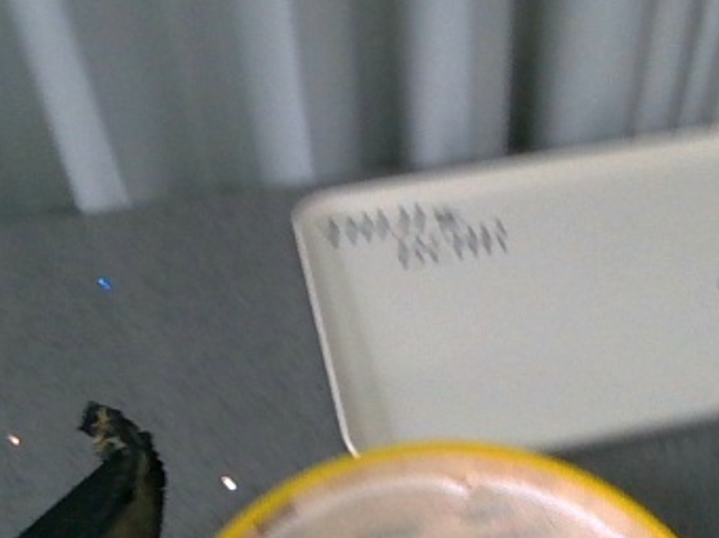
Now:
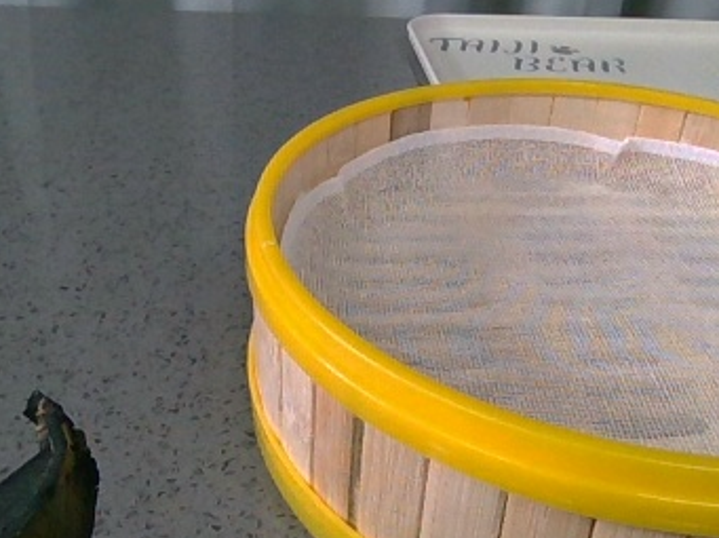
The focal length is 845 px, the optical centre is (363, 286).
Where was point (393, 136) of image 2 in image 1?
[264, 536]
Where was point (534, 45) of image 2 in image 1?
[418, 212]
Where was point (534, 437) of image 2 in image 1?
out of view
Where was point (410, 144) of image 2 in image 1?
[281, 535]
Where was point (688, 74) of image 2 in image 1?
[563, 234]
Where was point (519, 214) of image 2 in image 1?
out of view
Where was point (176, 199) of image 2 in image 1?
out of view
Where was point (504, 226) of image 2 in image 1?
out of view
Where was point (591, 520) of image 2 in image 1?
out of view
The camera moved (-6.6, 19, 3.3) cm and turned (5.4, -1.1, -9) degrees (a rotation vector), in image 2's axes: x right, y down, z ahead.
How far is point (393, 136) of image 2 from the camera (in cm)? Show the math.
In image 1: (264, 536)
Lens distortion: small
With the camera's turn undone = (264, 536) rotated by (-5.4, 1.1, 9) degrees = (232, 606)
Parallax in y = 606 - 136 = 470 px
Pixels from centre = 606 - 286 = 320 px
Depth = (focal length × move down - pixels from centre × move ahead) / parallax = (845 × 19 - 320 × 3.3) / 470 = (16055 - 1056) / 470 = 14999 / 470 = 31.9 cm
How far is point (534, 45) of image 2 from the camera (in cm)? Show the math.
In image 1: (418, 212)
Lens distortion: small
With the camera's turn undone = (418, 212) rotated by (-5.4, 1.1, 9) degrees = (439, 302)
Parallax in y = 302 - 45 = 257 px
Pixels from centre = 302 - 286 = 16 px
Depth = (focal length × move down - pixels from centre × move ahead) / parallax = (845 × 19 - 16 × 3.3) / 257 = (16055 - 52.8) / 257 = 16002.2 / 257 = 62.3 cm
